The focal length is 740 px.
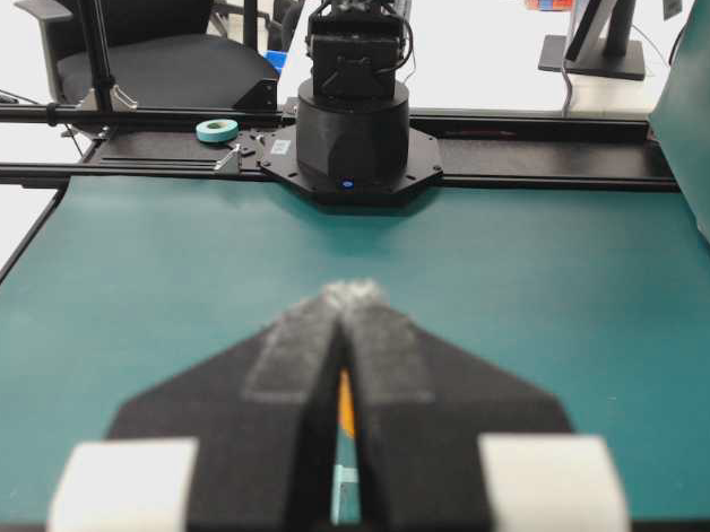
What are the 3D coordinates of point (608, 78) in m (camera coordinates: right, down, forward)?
(0.400, -0.296, 1.165)

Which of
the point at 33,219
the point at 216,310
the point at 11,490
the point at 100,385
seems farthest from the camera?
the point at 33,219

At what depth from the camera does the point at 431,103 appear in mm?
1012

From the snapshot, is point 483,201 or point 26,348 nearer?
point 26,348

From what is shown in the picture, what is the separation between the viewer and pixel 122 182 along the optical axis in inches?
30.31

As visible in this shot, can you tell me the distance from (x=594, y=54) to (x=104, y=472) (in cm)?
128.4

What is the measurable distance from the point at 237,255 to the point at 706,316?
0.402 meters

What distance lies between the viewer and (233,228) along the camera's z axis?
2.301 ft

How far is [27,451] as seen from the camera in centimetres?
44.0

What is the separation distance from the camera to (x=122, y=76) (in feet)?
4.915

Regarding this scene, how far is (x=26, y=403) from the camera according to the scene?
18.70 inches

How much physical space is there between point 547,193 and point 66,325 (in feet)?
1.681

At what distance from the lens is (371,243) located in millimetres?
690

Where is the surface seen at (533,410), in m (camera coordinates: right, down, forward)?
(0.020, 0.016, 0.084)

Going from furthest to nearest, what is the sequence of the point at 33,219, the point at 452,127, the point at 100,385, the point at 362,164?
the point at 452,127 → the point at 362,164 → the point at 33,219 → the point at 100,385

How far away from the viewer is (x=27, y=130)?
89.4 cm

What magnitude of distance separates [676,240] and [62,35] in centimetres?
126.7

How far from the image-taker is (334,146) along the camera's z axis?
0.740 metres

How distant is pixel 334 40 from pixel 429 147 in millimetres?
197

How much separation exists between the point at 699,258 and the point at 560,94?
45.4cm

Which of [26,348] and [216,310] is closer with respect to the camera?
[26,348]

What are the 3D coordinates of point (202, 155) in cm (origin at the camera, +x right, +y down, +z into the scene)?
(-17.2, -12.6, 83.4)

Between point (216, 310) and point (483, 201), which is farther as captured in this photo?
point (483, 201)
